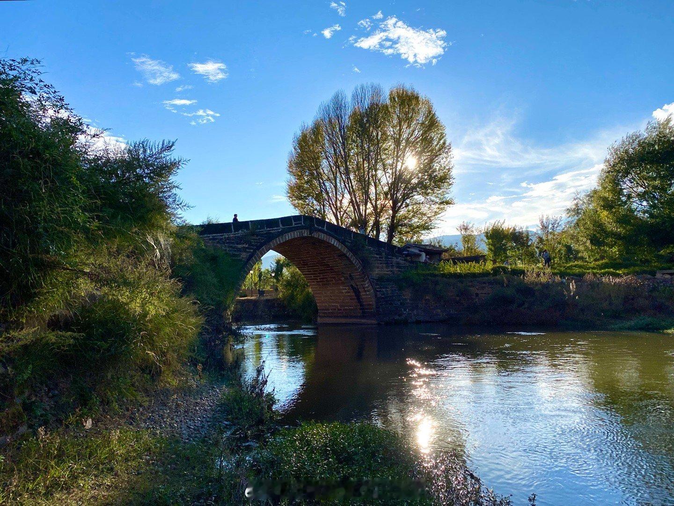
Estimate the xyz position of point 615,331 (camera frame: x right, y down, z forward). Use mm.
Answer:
(10535, 2950, 17672)

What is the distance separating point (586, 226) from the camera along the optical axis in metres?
30.2

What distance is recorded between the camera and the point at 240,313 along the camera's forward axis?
29.7 m

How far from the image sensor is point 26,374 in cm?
429

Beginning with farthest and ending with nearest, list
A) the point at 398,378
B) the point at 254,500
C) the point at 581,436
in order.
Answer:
the point at 398,378 → the point at 581,436 → the point at 254,500

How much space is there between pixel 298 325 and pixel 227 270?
9940 mm

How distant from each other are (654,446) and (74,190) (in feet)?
23.7

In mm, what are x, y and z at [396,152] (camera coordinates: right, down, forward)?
(3951, -6679, 30906)

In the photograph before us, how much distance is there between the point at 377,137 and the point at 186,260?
2162 cm

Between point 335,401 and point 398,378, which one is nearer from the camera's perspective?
point 335,401

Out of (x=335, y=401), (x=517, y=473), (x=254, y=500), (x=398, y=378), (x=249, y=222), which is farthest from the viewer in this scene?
(x=249, y=222)

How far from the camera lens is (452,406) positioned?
300 inches

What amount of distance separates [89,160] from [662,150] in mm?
32340

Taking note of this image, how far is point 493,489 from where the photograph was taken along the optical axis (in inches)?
176

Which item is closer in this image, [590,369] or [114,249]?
[114,249]

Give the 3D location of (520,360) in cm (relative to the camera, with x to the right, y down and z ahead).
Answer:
(470, 274, 1194)

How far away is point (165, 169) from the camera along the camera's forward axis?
751 cm

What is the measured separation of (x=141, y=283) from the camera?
6.67m

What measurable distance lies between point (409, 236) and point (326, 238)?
12335 millimetres

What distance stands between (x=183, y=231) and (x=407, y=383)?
20.0 feet

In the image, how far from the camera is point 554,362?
11359mm

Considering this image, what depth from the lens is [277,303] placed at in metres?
31.8

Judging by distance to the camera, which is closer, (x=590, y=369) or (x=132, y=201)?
(x=132, y=201)
